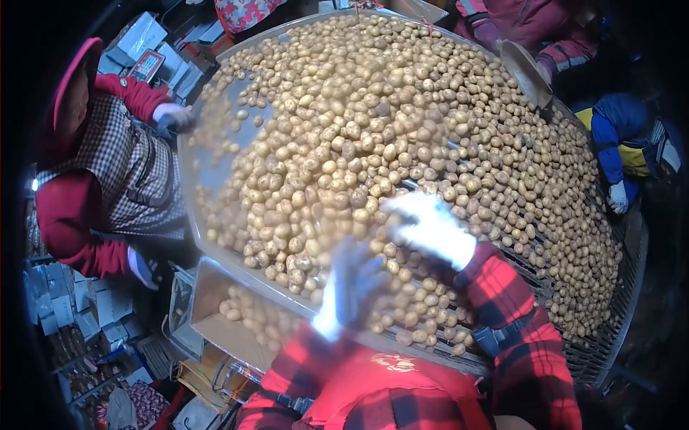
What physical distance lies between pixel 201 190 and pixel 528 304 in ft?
2.66

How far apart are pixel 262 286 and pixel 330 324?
0.22 m

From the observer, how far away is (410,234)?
34.2cm

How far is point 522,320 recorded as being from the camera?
0.862ft

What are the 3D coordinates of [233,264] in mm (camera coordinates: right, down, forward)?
(-314, 64, 489)

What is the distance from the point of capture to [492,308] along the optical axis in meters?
0.28

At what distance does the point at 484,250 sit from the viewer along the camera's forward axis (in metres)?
0.29

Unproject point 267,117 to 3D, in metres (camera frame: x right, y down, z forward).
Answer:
(-0.268, -0.356, 0.538)

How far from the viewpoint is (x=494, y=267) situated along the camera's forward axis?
0.933 ft

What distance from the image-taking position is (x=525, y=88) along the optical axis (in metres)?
0.43

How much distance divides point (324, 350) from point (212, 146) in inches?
25.37

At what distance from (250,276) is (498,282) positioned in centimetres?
50.7

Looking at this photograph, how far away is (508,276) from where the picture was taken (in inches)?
11.15

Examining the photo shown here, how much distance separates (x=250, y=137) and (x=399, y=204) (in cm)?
49.0

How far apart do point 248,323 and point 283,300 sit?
30.7 centimetres

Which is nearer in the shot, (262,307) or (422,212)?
(422,212)

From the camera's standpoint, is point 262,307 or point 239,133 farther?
point 262,307

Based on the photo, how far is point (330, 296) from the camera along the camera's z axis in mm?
355

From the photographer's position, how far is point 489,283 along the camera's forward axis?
28.1cm

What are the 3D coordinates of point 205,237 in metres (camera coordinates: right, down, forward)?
(-0.426, -0.005, 0.509)
